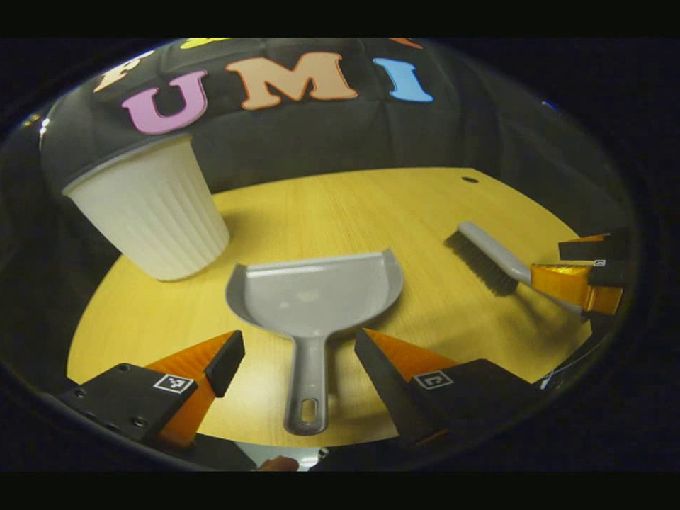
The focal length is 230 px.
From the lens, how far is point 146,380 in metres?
0.051

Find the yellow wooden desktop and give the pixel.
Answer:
(338, 206)

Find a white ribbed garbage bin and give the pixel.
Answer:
[151,208]

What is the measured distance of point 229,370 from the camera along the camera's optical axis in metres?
0.107

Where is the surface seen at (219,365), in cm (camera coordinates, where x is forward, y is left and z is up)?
(9.3, 6.1, -6.8)

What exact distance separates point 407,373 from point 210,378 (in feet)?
0.313

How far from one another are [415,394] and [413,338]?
0.467 ft

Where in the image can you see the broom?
[487, 256]

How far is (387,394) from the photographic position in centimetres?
9.0

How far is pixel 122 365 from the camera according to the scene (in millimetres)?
53

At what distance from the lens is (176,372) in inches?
2.80

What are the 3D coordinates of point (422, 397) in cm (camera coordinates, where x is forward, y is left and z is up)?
(6.6, -3.5, -6.0)

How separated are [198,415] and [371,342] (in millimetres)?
111

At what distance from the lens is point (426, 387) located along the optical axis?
0.234 ft

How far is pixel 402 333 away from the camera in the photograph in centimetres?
20.8

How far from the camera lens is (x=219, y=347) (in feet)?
0.361

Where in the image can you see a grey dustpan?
(314, 297)
